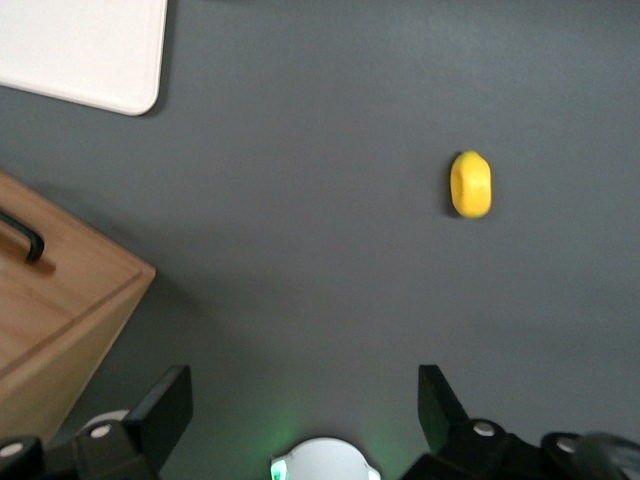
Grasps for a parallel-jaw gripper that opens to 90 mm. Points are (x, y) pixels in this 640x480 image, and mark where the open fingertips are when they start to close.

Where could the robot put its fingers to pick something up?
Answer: [[453, 216], [488, 156]]

